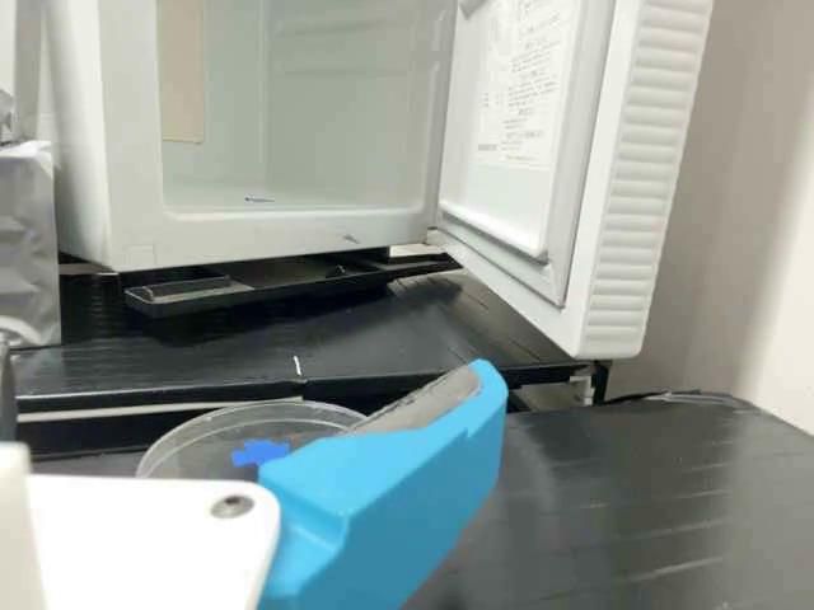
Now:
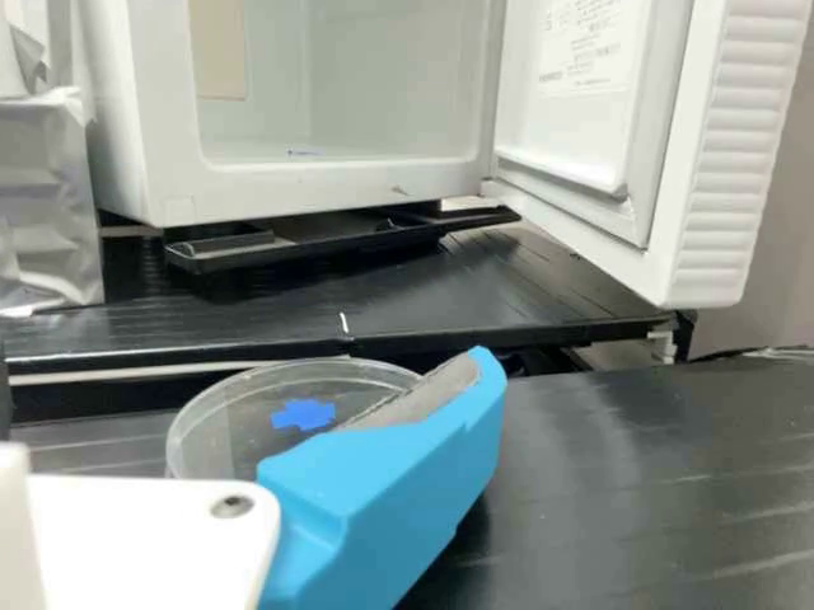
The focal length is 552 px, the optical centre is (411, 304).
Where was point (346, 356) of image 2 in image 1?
[299, 398]
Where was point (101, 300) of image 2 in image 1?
[58, 341]
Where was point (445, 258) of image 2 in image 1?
[393, 303]
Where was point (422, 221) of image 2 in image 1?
[372, 267]
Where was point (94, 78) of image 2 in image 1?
[60, 126]
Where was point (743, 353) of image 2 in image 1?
[646, 397]
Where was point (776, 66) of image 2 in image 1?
[662, 164]
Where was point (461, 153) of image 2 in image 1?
[408, 204]
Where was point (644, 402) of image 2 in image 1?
[560, 440]
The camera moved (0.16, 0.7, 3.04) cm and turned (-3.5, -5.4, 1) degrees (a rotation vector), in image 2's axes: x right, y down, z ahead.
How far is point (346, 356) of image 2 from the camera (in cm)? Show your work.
In image 1: (299, 398)
Lens distortion: small
Without the rotation = (299, 398) rotated by (3.5, 5.4, -1) degrees = (354, 364)
Shift in x = 354 - 346 = 8 px, too small to triangulate
Estimated depth ≈ 29.2 cm
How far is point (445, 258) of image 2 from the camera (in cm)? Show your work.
In image 1: (393, 303)
Lens distortion: small
Without the rotation = (393, 303) rotated by (3.5, 5.4, -1) degrees = (445, 269)
Shift in y = 269 - 258 = 11 px
Pixels from centre = 269 - 304 = -35 px
Depth = (focal length × move down - pixels from centre × move ahead) / shift = (552 × 0.7 - (-35) × 3.04) / 11 = (386.4 - (-106.4)) / 11 = 492.8 / 11 = 44.8 cm
